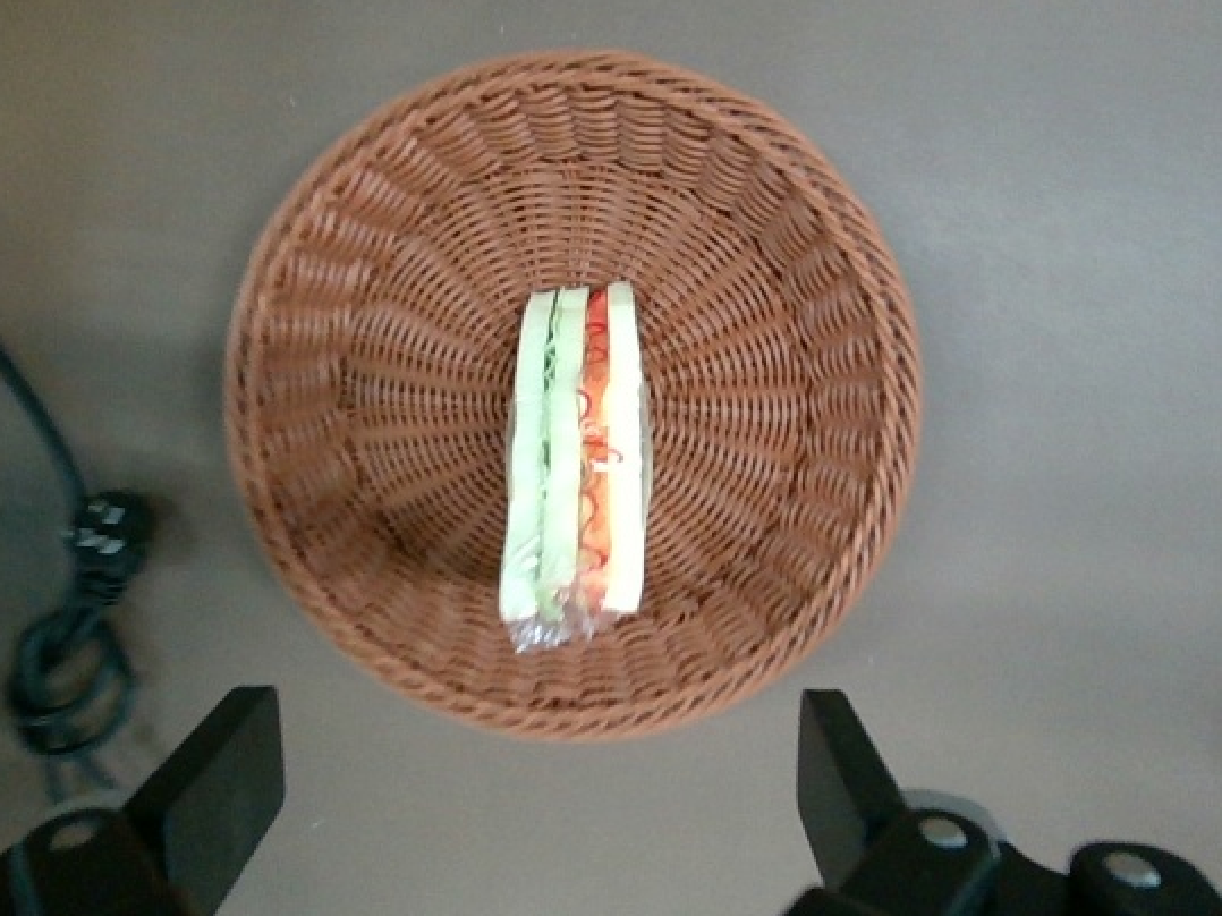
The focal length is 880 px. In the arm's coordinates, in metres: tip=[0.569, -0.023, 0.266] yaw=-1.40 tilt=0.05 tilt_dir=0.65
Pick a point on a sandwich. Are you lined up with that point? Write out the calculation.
Sandwich: at (579, 459)
Going straight down, the gripper lands at: (588, 513)
Error right in the image: about -0.004 m
Error up in the image: about 0.017 m
Image right, in the arm's axes = (cos(yaw), sin(yaw)) = (cos(-1.40), sin(-1.40)) = (0.170, -0.985)
Image up, in the arm's axes = (-sin(yaw), cos(yaw)) = (0.985, 0.170)
Move = error right * image right + error up * image up = -0.004 * (0.170, -0.985) + 0.017 * (0.985, 0.170) = (0.016, 0.007) m
New position = tip + move = (0.569, -0.023) + (0.016, 0.007) = (0.585, -0.016) m
Length of the move = sqrt(0.016^2 + 0.007^2) = 0.017 m
Lined up (within 0.02 m)? 0.017 < 0.02, so yes
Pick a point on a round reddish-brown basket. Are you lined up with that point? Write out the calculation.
Round reddish-brown basket: at (765, 384)
Going straight down, the gripper lands at: (588, 513)
Error right in the image: about 0.078 m
Error up in the image: about 0.038 m
Image right, in the arm's axes = (cos(yaw), sin(yaw)) = (cos(-1.40), sin(-1.40)) = (0.170, -0.985)
Image up, in the arm's axes = (-sin(yaw), cos(yaw)) = (0.985, 0.170)
Move = error right * image right + error up * image up = 0.078 * (0.170, -0.985) + 0.038 * (0.985, 0.170) = (0.051, -0.070) m
New position = tip + move = (0.569, -0.023) + (0.051, -0.070) = (0.620, -0.093) m
Length of the move = sqrt(0.051^2 + (-0.070)^2) = 0.087 m
Lined up (within 0.02 m)? 0.087 >= 0.02, so no
